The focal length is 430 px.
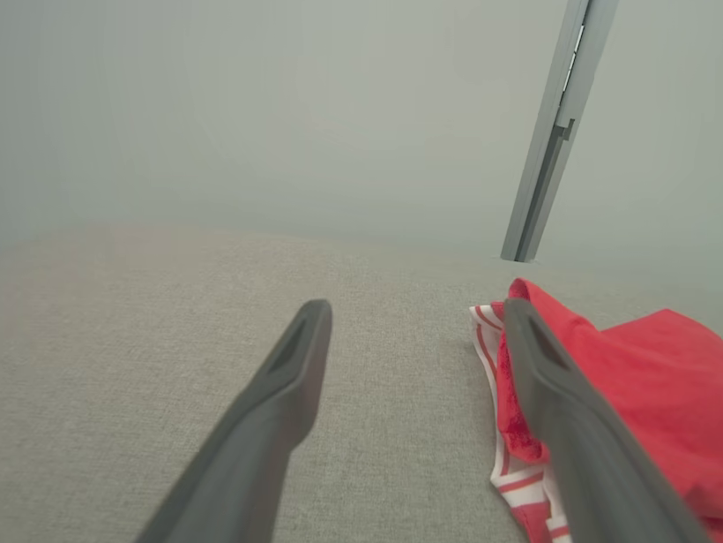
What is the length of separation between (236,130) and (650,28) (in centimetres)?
65.8

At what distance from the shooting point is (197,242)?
458 millimetres

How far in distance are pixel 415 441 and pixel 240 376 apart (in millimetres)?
116

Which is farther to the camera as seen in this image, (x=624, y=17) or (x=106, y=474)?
(x=624, y=17)

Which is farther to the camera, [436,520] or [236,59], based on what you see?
[236,59]

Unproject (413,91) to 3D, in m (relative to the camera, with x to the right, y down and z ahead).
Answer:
(0.083, -0.280, 0.667)

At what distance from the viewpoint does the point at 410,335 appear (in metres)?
0.32

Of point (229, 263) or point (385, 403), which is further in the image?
point (229, 263)

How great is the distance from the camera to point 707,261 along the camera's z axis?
0.74 m

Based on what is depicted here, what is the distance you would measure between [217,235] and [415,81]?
39.2cm

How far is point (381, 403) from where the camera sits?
263 mm

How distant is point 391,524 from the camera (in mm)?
201

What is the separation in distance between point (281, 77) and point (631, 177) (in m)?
0.60

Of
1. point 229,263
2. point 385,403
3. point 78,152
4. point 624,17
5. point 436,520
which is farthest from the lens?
point 78,152

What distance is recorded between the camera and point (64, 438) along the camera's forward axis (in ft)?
0.78

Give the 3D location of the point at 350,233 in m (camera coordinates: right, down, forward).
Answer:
(-0.016, -0.068, 0.777)

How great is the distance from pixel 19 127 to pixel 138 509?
0.74 m

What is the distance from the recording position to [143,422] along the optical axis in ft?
0.81

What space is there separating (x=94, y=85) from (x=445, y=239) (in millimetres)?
591

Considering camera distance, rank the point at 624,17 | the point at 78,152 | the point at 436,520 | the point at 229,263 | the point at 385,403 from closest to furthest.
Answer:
the point at 436,520 < the point at 385,403 < the point at 229,263 < the point at 624,17 < the point at 78,152

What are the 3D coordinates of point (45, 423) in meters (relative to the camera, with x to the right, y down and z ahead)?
(-0.165, 0.080, 0.245)

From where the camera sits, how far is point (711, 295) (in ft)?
1.45

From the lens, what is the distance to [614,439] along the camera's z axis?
0.202 feet
